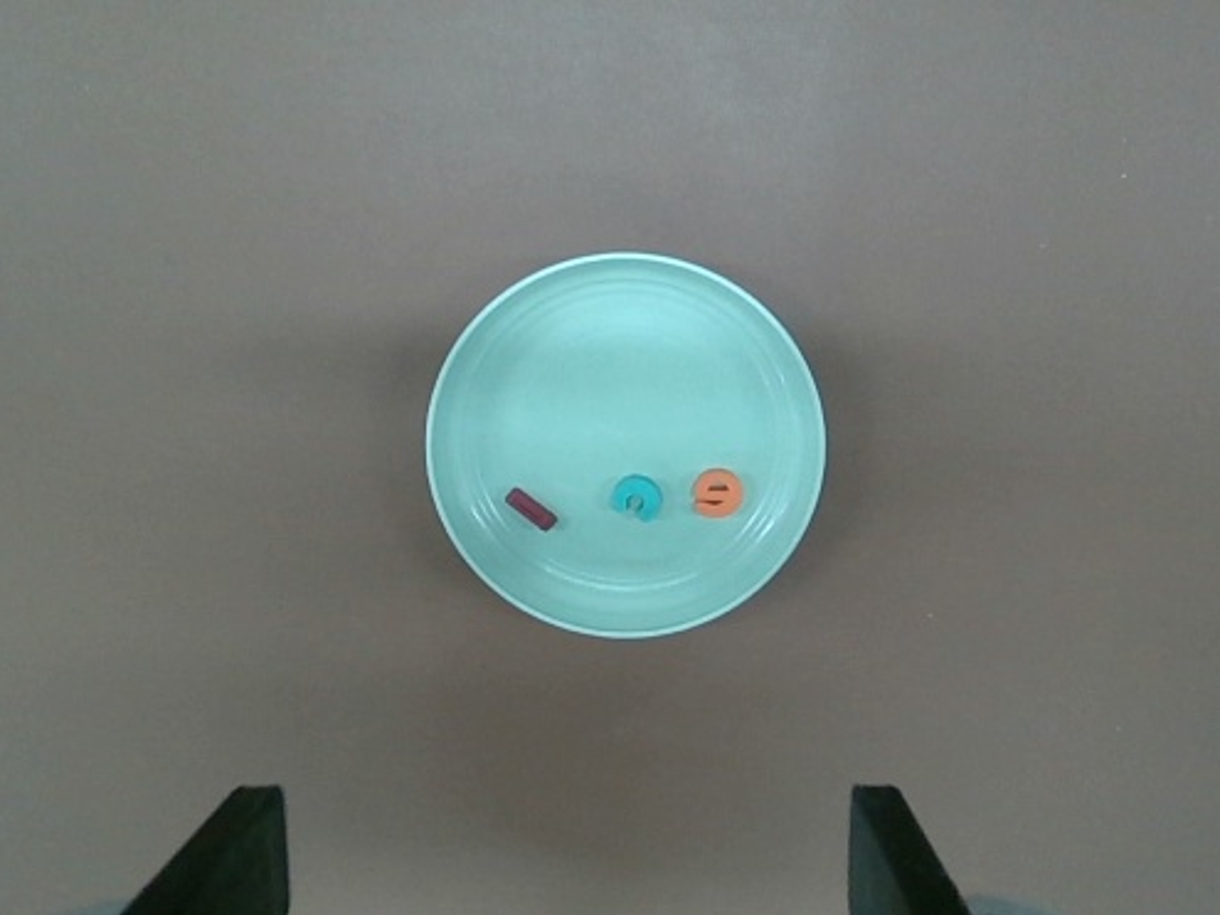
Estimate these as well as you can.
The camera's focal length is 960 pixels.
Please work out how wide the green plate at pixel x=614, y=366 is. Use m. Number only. 0.196
